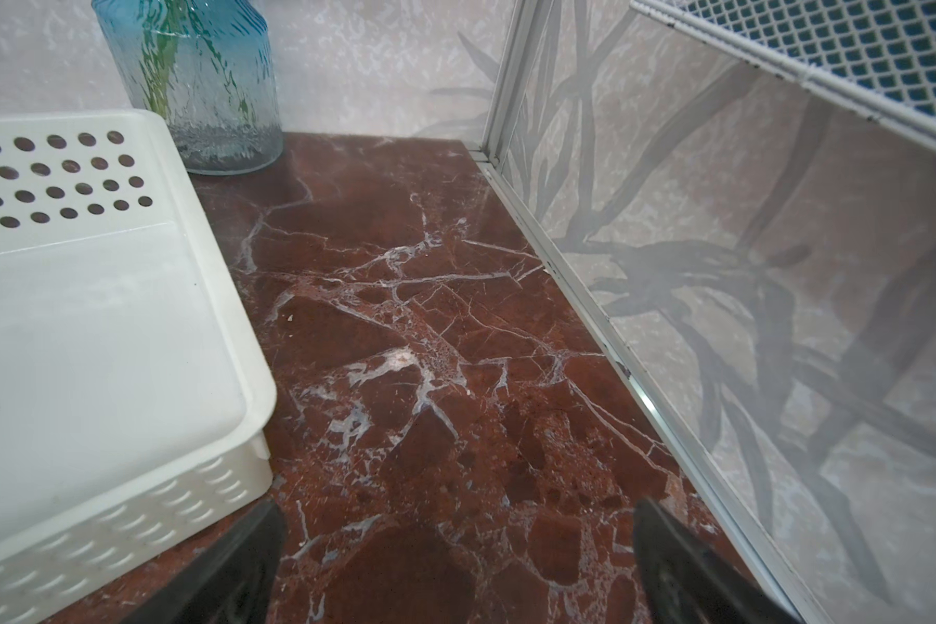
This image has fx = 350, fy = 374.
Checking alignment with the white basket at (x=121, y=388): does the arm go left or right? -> left
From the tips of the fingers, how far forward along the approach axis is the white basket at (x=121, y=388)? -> 9.9 cm
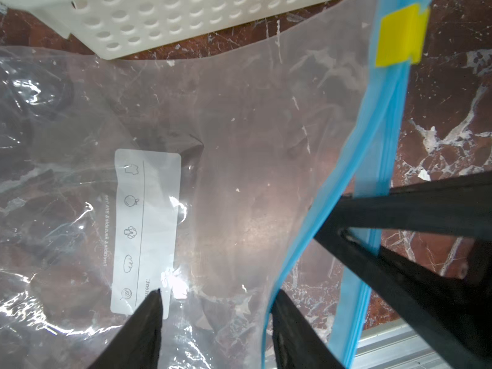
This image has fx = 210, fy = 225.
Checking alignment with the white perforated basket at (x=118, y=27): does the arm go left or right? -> left
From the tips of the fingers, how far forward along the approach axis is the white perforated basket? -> 8.6 cm
